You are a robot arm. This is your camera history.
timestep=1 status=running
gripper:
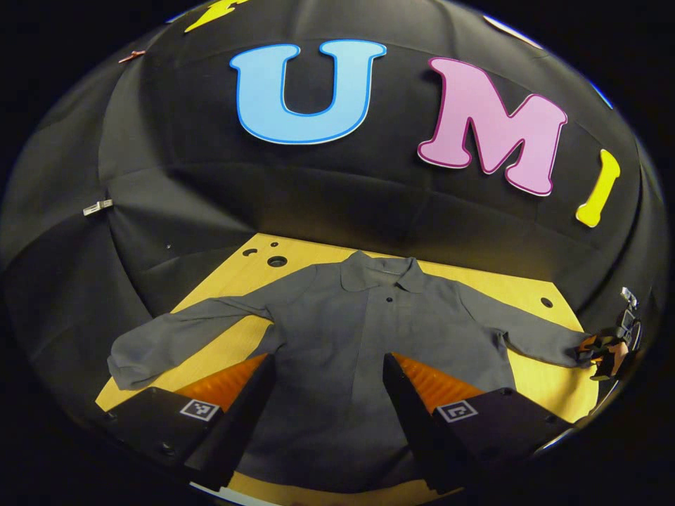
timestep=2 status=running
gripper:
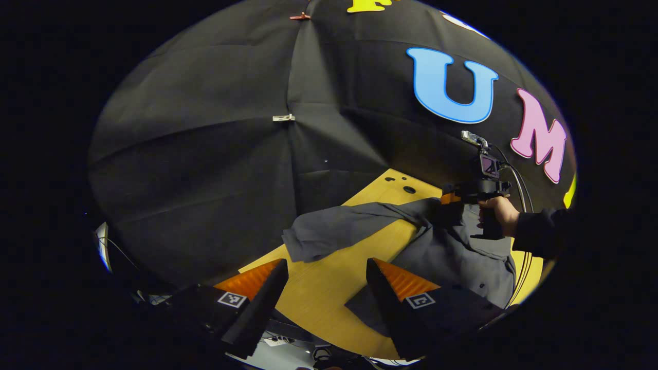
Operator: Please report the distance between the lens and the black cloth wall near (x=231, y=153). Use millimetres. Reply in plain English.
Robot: The distance between the camera and the black cloth wall near (x=231, y=153) comes out to 523mm.
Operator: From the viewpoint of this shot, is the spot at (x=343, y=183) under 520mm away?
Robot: no
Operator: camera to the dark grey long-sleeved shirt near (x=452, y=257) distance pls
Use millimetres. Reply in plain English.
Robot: From where the picture was taken, the dark grey long-sleeved shirt near (x=452, y=257) is about 306mm away.
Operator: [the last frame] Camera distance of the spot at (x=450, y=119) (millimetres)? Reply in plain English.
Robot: The spot at (x=450, y=119) has a depth from the camera of 400mm.
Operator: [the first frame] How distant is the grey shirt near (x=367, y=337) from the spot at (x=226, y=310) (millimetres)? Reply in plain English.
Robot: The distance separating the spot at (x=226, y=310) and the grey shirt near (x=367, y=337) is roughly 294mm.
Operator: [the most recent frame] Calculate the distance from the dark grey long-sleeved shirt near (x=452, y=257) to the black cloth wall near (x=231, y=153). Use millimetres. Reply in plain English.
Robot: A string stretched from the dark grey long-sleeved shirt near (x=452, y=257) to the black cloth wall near (x=231, y=153) would measure 802mm.
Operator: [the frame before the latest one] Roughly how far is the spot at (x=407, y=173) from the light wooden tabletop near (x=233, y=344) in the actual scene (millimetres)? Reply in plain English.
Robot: Straight-line distance, the spot at (x=407, y=173) to the light wooden tabletop near (x=233, y=344): 516mm.
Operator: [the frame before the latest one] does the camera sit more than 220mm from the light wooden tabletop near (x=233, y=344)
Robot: yes
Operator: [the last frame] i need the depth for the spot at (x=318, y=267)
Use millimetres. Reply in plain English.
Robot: The distance from the camera to the spot at (x=318, y=267) is 300mm.
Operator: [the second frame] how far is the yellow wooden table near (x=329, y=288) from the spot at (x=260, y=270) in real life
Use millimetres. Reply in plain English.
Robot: The actual distance between the spot at (x=260, y=270) and the yellow wooden table near (x=329, y=288) is close to 198mm.
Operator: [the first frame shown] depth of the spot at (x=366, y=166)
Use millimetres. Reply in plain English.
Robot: The photo places the spot at (x=366, y=166) at a depth of 441mm.
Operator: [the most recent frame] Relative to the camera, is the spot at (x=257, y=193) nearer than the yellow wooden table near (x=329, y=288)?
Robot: no
